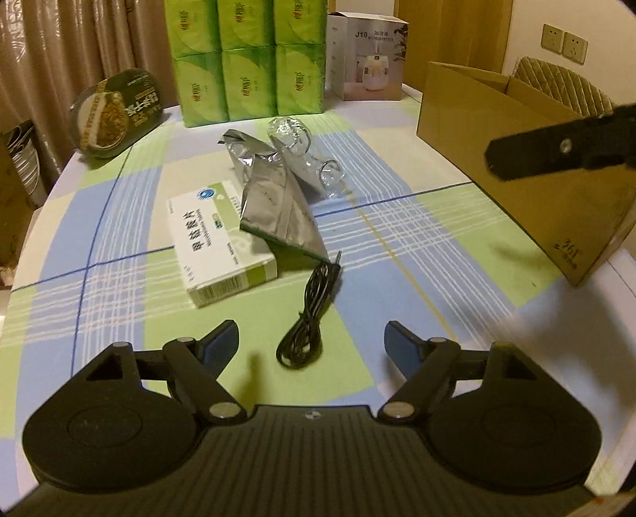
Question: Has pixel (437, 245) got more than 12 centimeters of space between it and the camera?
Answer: Yep

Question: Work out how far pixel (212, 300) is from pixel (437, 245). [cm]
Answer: Approximately 20.5 centimeters

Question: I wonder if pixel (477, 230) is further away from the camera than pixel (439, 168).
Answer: Nope

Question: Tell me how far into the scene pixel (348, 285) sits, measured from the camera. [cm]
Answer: Approximately 23.2 centimeters

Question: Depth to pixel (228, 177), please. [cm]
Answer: Approximately 33.4 centimeters

